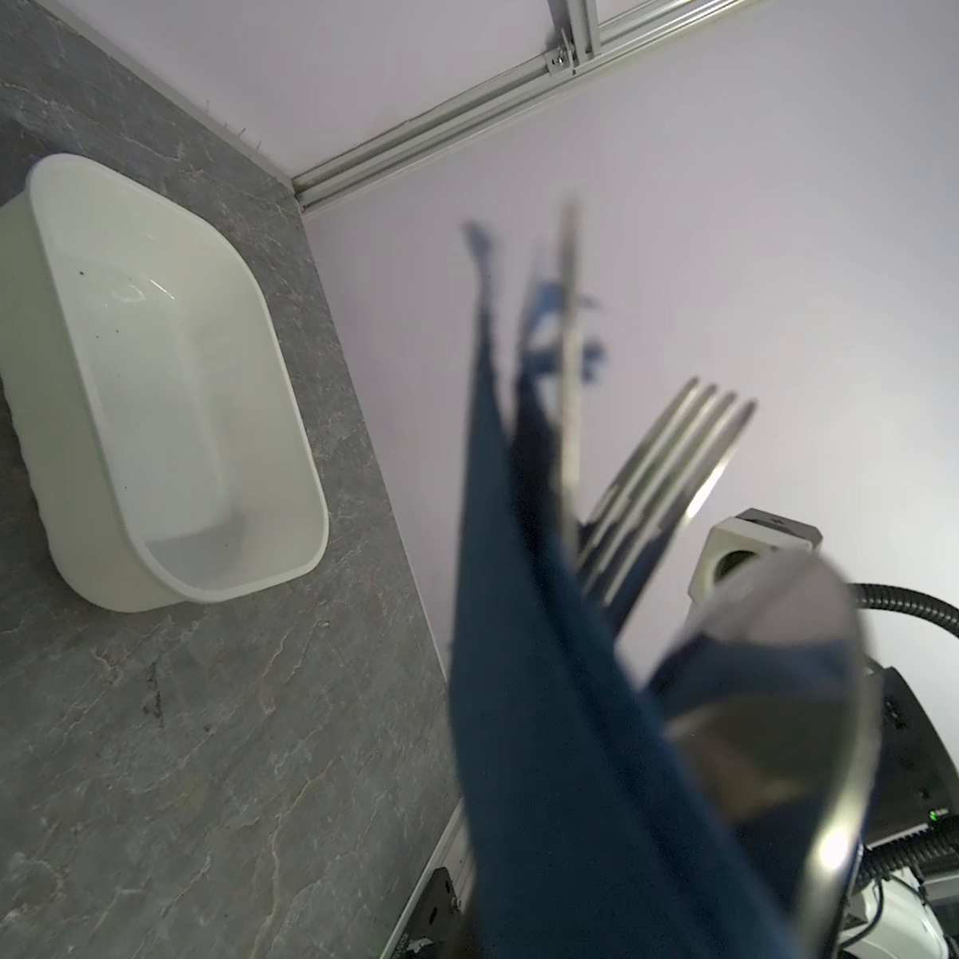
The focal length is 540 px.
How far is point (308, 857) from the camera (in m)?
0.381
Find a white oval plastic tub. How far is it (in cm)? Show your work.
Position in the image: (157, 424)
Endpoints: (12, 414), (275, 337)
Apparent size = √((275 − 12)² + (414 − 337)²) = 274 px
Actual size ≈ 17.1 cm
Distance = focal length × actual size / apparent size = 540 × 17.1 / 274 = 33.7 cm
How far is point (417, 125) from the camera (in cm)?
68.0
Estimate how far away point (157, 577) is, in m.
0.266
